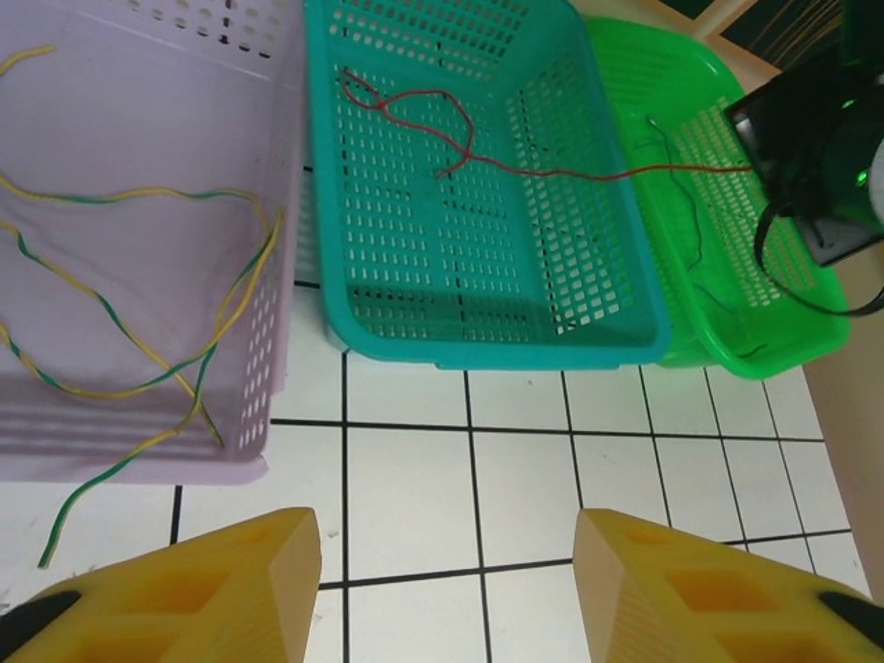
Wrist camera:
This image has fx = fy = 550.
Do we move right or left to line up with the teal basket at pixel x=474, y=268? Right.
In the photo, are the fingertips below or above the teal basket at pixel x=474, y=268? Below.
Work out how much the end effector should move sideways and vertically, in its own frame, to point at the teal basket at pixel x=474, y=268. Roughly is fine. Right: 1in / down: 3in.
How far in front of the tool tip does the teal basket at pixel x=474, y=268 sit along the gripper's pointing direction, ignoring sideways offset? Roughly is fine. Approximately 15in.
